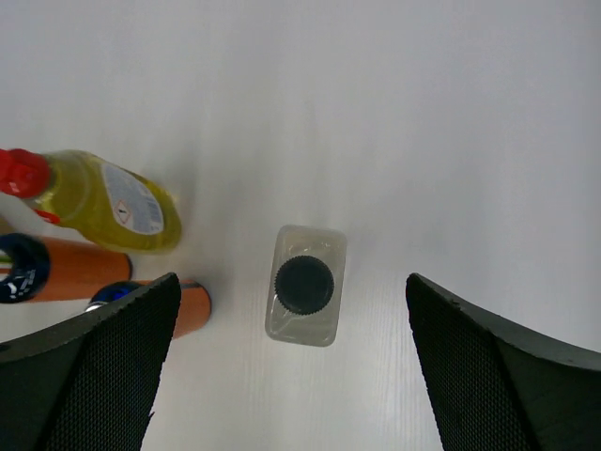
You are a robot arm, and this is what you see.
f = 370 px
Relative to the hand, does the bottle at pixel (78,192) fall on the left or right?
left
Approach-axis distance from fingertips to the dark round cap at pixel (303,279), please. Roughly is fine.
approx. 3 cm
how far ahead of the gripper tips is the bottle at pixel (78,192) along its axis
Roughly is fine.
approx. 10 cm
